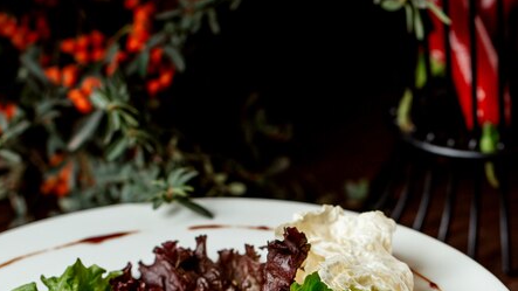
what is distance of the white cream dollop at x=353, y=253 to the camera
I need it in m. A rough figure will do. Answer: 0.72 m.
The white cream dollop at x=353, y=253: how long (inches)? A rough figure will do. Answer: 3 in.
